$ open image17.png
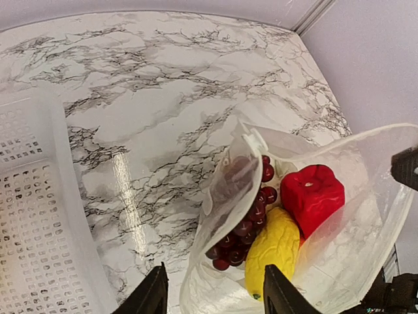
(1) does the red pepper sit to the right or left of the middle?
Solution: Right.
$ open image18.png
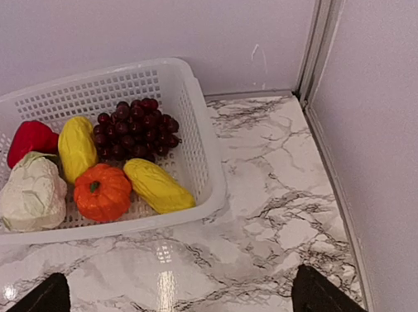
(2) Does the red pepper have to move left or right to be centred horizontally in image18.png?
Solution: Right.
